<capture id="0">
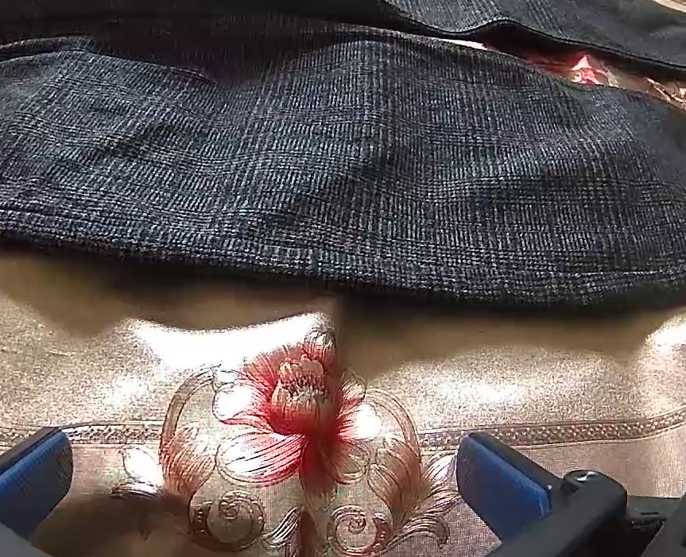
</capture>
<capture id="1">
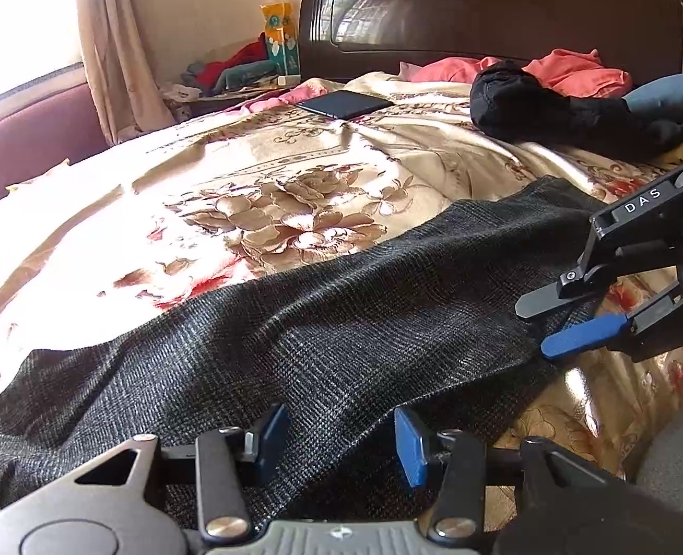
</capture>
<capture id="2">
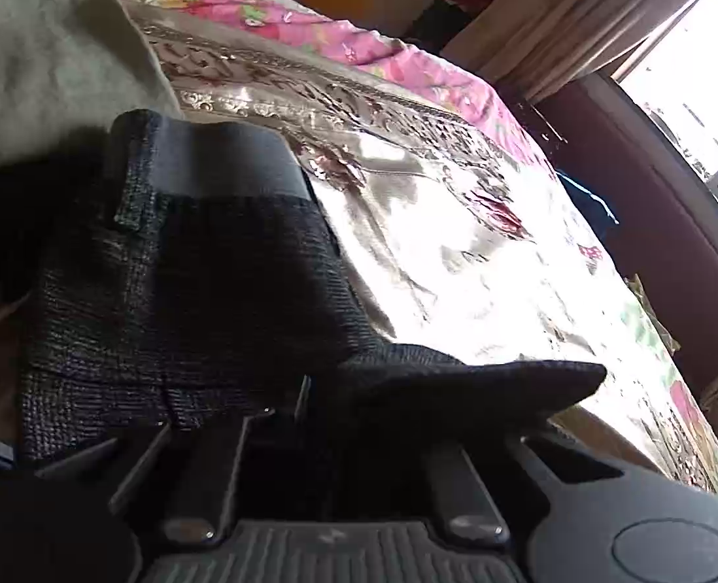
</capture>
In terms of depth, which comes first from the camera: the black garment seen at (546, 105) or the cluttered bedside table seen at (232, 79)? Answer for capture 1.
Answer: The black garment.
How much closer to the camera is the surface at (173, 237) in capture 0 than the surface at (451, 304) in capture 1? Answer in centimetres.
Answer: 4.1cm.
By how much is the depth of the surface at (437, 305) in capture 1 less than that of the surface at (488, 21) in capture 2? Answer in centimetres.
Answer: 171.2cm.
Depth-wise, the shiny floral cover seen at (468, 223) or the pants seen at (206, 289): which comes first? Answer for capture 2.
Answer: The pants.
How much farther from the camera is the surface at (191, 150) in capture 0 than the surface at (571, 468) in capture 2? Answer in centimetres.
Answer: 19.3cm.
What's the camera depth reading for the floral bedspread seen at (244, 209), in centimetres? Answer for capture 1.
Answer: 41.7cm.
